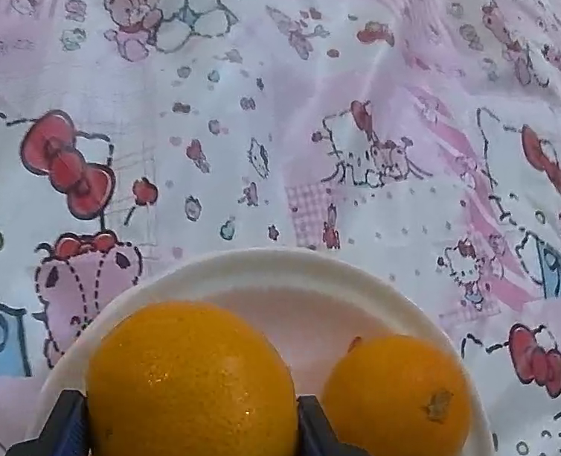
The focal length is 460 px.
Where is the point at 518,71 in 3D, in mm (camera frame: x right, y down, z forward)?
(207, -135, 338)

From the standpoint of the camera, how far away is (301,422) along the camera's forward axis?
0.103 m

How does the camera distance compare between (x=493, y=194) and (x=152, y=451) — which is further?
(x=493, y=194)

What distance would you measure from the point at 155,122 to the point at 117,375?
149 millimetres

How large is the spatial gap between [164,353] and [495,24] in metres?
0.392

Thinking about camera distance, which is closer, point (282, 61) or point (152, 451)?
point (152, 451)

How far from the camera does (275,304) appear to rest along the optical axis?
7.30 inches

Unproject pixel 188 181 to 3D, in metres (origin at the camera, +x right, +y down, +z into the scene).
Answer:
(-0.041, -0.021, 0.203)

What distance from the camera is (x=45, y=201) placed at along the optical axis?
177 millimetres

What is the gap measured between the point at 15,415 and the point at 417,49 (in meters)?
0.346

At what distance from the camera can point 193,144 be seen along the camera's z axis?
21.0 cm

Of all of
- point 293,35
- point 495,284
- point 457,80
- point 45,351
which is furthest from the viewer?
point 457,80

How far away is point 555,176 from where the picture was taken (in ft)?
0.990

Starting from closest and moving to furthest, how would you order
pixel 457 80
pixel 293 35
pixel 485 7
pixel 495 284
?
1. pixel 495 284
2. pixel 293 35
3. pixel 457 80
4. pixel 485 7

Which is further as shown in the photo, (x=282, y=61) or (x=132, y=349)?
(x=282, y=61)

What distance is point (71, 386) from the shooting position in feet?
0.428

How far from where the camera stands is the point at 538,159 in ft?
0.993

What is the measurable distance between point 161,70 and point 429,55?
0.210 metres

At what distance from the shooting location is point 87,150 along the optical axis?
0.644ft

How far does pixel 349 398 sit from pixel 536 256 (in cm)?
17.9

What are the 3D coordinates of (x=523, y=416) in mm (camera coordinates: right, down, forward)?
(136, 93, 207)

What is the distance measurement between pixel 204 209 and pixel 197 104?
56 mm

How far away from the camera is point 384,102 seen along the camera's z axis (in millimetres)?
282
